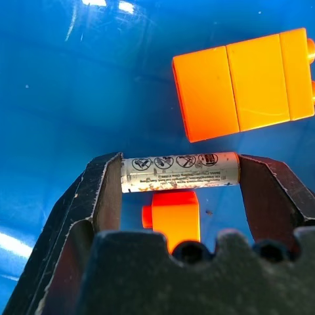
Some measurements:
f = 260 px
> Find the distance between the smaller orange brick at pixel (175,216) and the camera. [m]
around 0.098 meters
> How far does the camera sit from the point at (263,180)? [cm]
around 8.8 centimeters
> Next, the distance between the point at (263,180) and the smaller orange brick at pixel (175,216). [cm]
around 3.4 centimeters
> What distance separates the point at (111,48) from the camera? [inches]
around 4.1 inches
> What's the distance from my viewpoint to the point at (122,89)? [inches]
around 4.2 inches
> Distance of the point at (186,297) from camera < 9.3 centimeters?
yes
